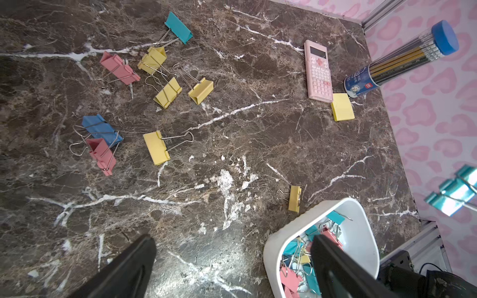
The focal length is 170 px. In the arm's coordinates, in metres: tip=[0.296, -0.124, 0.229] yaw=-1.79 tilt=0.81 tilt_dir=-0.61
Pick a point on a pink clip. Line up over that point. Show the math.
Pink clip: at (101, 154)
Spot straight below the gripper: (187, 212)
Error right in the picture: about -0.123 m
Error up in the picture: about 0.077 m
Picture right, in the arm's axes = (cos(yaw), sin(yaw)) = (cos(-1.79), sin(-1.79)) = (-0.217, -0.976)
Picture up, in the arm's axes = (-sin(yaw), cos(yaw)) = (0.976, -0.217)
Move = error right * picture right + error up * picture up = -0.123 * (-0.217, -0.976) + 0.077 * (0.976, -0.217) = (0.102, 0.103) m
New position = tip + move = (0.296, -0.124) + (0.102, 0.103) = (0.398, -0.021) m
Length of the move = sqrt(0.102^2 + 0.103^2) = 0.145 m
Already lined up (within 0.02 m)? 0.145 >= 0.02, so no
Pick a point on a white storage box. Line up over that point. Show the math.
White storage box: at (356, 238)
Spot straight below the gripper: (187, 212)
Error right in the picture: about 0.376 m
Error up in the picture: about -0.064 m
Picture right, in the arm's axes = (cos(yaw), sin(yaw)) = (cos(-1.79), sin(-1.79)) = (-0.217, -0.976)
Picture up, in the arm's axes = (-sin(yaw), cos(yaw)) = (0.976, -0.217)
Move = error right * picture right + error up * picture up = 0.376 * (-0.217, -0.976) + (-0.064) * (0.976, -0.217) = (-0.144, -0.353) m
New position = tip + move = (0.296, -0.124) + (-0.144, -0.353) = (0.152, -0.477) m
Length of the move = sqrt((-0.144)^2 + (-0.353)^2) = 0.381 m
Already lined up (within 0.02 m)? 0.381 >= 0.02, so no
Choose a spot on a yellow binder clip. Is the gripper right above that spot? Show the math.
Yellow binder clip: at (202, 88)
Spot straight below the gripper: (187, 212)
Error right in the picture: about 0.013 m
Error up in the picture: about 0.215 m
Picture right, in the arm's axes = (cos(yaw), sin(yaw)) = (cos(-1.79), sin(-1.79)) = (-0.217, -0.976)
Picture up, in the arm's axes = (-sin(yaw), cos(yaw)) = (0.976, -0.217)
Move = error right * picture right + error up * picture up = 0.013 * (-0.217, -0.976) + 0.215 * (0.976, -0.217) = (0.207, -0.059) m
New position = tip + move = (0.296, -0.124) + (0.207, -0.059) = (0.503, -0.183) m
Length of the move = sqrt(0.207^2 + (-0.059)^2) = 0.215 m
Lined up (within 0.02 m)? 0.215 >= 0.02, so no
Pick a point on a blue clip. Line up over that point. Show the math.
Blue clip: at (179, 29)
Spot straight below the gripper: (187, 212)
Error right in the picture: about -0.038 m
Error up in the picture: about 0.328 m
Picture right, in the arm's axes = (cos(yaw), sin(yaw)) = (cos(-1.79), sin(-1.79)) = (-0.217, -0.976)
Picture up, in the arm's axes = (-sin(yaw), cos(yaw)) = (0.976, -0.217)
Move = error right * picture right + error up * picture up = -0.038 * (-0.217, -0.976) + 0.328 * (0.976, -0.217) = (0.328, -0.034) m
New position = tip + move = (0.296, -0.124) + (0.328, -0.034) = (0.624, -0.158) m
Length of the move = sqrt(0.328^2 + (-0.034)^2) = 0.330 m
Already lined up (within 0.02 m)? 0.330 >= 0.02, so no
